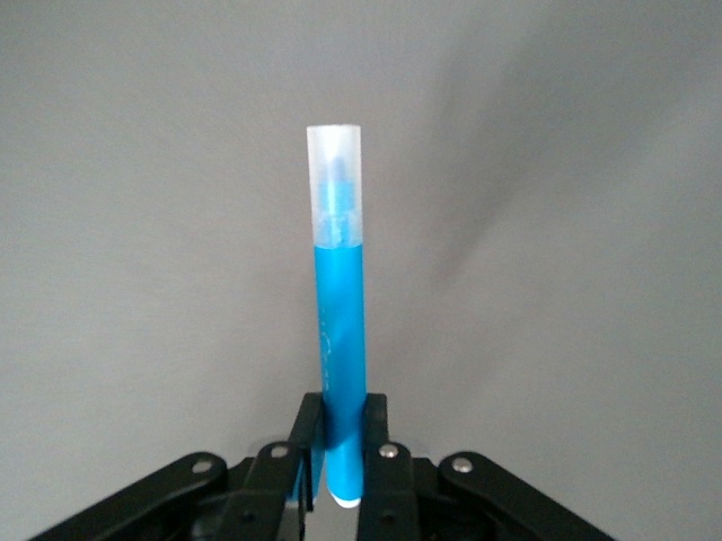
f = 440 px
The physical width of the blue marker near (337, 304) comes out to 1.5 centimeters.
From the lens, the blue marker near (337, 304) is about 13.5 centimeters away.
